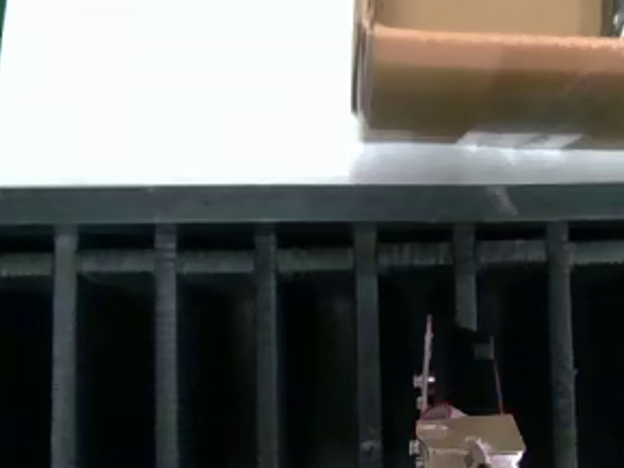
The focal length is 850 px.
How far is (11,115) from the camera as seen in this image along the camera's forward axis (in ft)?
1.550

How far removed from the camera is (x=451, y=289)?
0.334m

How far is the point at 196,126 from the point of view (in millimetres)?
470

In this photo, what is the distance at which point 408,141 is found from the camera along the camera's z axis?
45.2cm

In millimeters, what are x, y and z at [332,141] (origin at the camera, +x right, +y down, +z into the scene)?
(12, -49, 466)

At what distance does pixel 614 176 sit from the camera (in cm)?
45.5

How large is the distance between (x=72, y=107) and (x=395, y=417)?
9.71 inches

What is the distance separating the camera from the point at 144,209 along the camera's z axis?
1.053 ft

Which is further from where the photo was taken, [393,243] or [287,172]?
[287,172]

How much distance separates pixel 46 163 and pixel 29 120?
0.081 feet

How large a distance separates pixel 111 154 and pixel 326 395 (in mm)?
172

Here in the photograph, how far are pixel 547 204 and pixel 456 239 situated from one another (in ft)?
0.125

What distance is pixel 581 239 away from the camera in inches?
13.18

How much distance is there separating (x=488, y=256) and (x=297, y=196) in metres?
0.079

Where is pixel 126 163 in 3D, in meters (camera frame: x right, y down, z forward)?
(-0.096, -0.037, 0.468)

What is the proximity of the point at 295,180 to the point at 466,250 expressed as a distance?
0.154 m

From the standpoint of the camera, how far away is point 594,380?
36.7 centimetres

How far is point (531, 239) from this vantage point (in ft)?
1.094

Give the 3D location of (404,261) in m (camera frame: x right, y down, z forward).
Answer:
(0.037, 0.011, 0.334)
